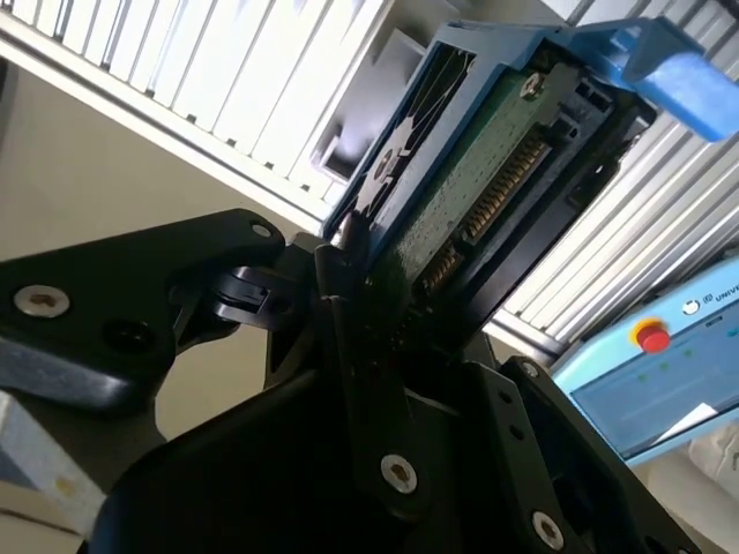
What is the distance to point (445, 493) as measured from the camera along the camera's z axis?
0.252 ft

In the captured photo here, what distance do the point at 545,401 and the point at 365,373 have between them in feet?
0.17

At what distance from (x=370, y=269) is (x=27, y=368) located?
8.6 centimetres

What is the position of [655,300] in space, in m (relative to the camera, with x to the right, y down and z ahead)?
(0.301, 0.027, 0.474)

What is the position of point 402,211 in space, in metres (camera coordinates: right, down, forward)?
(0.010, -0.017, 0.126)

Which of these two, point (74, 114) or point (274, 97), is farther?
point (74, 114)

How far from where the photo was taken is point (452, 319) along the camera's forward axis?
109 mm

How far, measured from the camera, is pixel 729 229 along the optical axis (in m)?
0.46

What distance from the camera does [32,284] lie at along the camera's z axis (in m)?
0.07

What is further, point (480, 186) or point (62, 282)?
point (480, 186)

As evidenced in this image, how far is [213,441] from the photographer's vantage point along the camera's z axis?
66mm

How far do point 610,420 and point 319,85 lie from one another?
0.50 m

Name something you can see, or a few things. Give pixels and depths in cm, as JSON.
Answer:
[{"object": "disk", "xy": [485, 174], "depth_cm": 10.2}]

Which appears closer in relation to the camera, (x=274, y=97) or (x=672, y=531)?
(x=672, y=531)

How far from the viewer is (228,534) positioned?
56 millimetres

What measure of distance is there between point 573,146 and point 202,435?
0.09 meters

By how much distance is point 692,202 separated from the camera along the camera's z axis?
44.9cm

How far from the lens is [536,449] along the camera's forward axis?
8.5 centimetres
